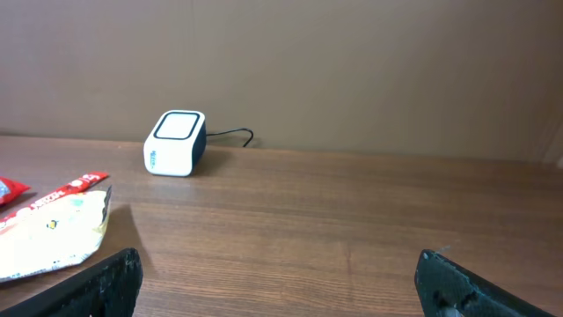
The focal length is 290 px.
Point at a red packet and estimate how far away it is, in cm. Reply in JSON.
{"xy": [81, 184], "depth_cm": 46.9}
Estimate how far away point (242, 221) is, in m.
0.406
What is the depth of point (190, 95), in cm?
61.0
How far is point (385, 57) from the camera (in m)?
0.544
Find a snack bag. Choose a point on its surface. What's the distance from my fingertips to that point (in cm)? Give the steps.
Where the fingertips would meet: at (278, 262), depth: about 9.5 cm
Snack bag: at (49, 242), depth: about 30.9 cm
Ahead = object depth - fingertip depth = 30.9 - 9.5 = 21.4 cm
Right of the fingertips: about -25.0 cm
Down from the fingertips: about 5.8 cm
Total distance = sqrt(ahead^2 + right^2 + down^2) = sqrt(21.4^2 + (-25.0)^2 + 5.8^2) = 33.4 cm
